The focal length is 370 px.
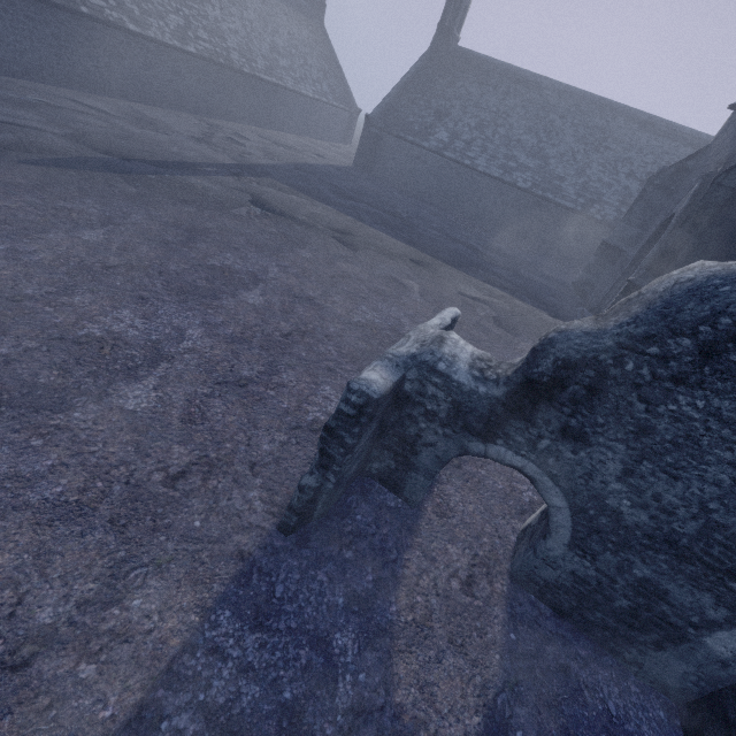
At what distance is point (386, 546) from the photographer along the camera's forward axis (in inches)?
158

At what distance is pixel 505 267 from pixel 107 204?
14.9m

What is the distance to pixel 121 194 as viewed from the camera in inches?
361

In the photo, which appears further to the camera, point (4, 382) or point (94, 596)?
point (4, 382)

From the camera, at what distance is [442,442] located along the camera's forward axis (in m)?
3.99

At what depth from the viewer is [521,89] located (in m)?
24.9

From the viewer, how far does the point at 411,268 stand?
1213 cm

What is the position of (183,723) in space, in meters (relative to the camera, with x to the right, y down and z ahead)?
(-1.26, 2.43, 2.51)

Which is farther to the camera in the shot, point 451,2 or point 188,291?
point 451,2

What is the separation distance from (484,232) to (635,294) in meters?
21.3

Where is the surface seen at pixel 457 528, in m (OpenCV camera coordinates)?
(1.09, 1.97, 4.52)

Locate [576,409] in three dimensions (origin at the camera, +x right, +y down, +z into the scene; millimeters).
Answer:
(1816, 365, 3201)

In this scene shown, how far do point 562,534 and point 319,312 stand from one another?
227 inches

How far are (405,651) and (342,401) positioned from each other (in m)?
2.29

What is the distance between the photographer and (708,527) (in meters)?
3.01

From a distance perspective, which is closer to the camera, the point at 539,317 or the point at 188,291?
the point at 188,291

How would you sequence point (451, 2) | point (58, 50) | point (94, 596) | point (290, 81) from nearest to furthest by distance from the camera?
point (94, 596) < point (58, 50) < point (451, 2) < point (290, 81)

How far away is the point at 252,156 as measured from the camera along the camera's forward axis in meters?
17.9

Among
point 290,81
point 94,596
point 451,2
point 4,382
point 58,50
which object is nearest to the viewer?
point 94,596

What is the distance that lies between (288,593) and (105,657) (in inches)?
53.4

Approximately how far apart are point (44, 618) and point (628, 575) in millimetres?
4900

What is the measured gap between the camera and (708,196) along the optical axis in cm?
834

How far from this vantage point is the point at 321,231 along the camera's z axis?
12109mm
